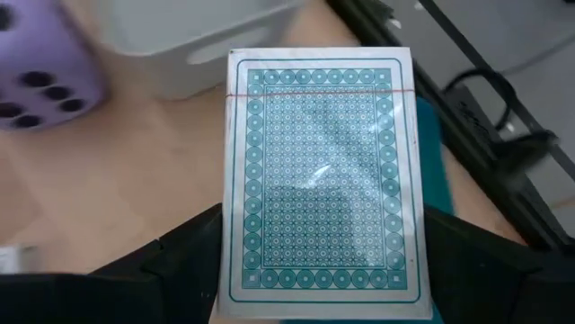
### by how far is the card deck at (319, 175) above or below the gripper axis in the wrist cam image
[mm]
18 mm up

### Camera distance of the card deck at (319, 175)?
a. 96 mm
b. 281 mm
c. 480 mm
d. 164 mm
a

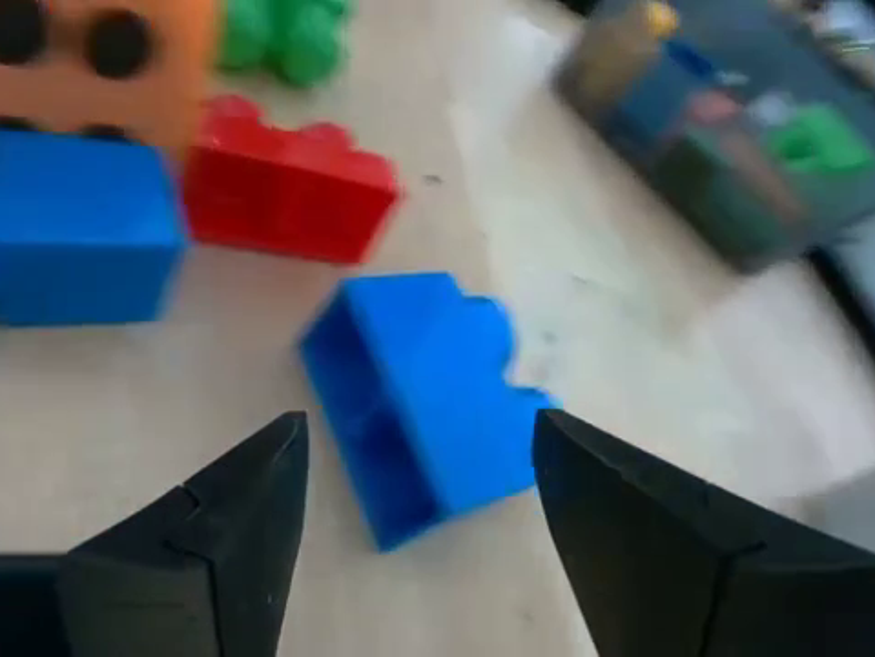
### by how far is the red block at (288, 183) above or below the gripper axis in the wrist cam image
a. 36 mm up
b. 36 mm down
a

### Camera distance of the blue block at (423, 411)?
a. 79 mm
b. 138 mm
b

